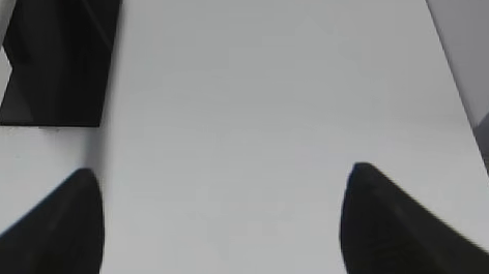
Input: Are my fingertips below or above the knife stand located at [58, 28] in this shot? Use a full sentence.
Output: In the shot, the fingertips are below the knife stand located at [58, 28].
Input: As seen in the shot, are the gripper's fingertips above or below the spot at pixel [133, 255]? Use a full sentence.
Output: The gripper's fingertips appear above the spot at pixel [133, 255] in the shot.
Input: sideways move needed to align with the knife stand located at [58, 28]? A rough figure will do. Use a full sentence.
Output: Compared with the fingertips, the knife stand located at [58, 28] sits off to the side by 5 in left.
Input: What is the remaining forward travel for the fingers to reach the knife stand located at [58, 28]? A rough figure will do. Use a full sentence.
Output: Depth-wise, along the approach, the knife stand located at [58, 28] lies in front of the fingers by 11 in.
